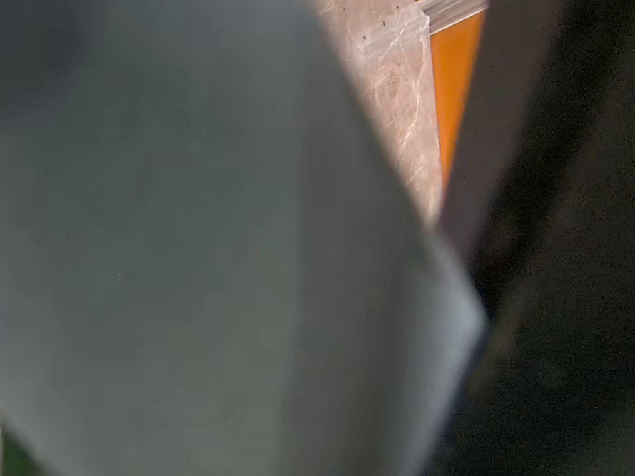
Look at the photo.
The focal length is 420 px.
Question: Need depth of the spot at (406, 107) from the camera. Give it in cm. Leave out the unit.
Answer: 57.0

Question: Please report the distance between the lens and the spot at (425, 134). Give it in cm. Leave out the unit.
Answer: 61.1

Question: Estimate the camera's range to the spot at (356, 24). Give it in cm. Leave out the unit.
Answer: 49.0

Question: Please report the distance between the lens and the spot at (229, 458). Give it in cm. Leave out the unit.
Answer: 4.2

